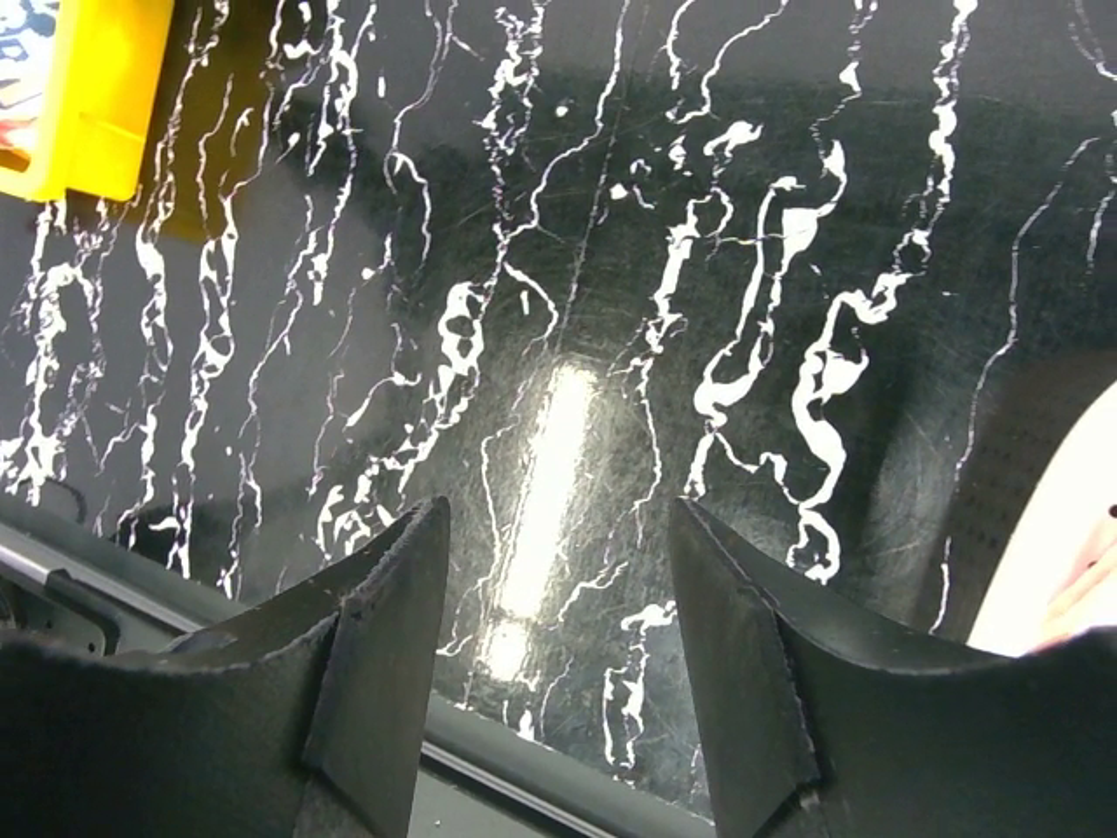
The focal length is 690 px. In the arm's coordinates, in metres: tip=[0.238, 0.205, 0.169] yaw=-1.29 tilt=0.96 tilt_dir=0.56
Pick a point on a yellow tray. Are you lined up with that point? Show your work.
Yellow tray: pixel (110, 42)
Where the gripper would land if lowered straight down: (694, 483)
Gap right in the image ≈ -0.301 m
Gap up in the image ≈ 0.235 m
Image right, in the arm's axes = (cos(yaw), sin(yaw)) = (cos(-1.29), sin(-1.29)) = (0.277, -0.961)
Image up, in the arm's axes = (-sin(yaw), cos(yaw)) = (0.961, 0.277)
Move = gap right · image right + gap up · image up = -0.301 · (0.277, -0.961) + 0.235 · (0.961, 0.277) = (0.142, 0.354) m
New position = tip + move = (0.238, 0.205) + (0.142, 0.354) = (0.380, 0.559) m
Length of the move = √(0.142² + 0.354²) = 0.381 m
Lined up (within 0.02 m)? 0.381 ≥ 0.02, so no
